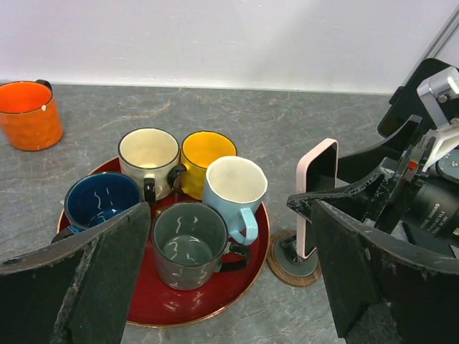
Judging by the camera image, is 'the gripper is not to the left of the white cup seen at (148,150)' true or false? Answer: true
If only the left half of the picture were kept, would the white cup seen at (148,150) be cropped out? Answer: no
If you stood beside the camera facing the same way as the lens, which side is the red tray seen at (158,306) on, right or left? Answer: left
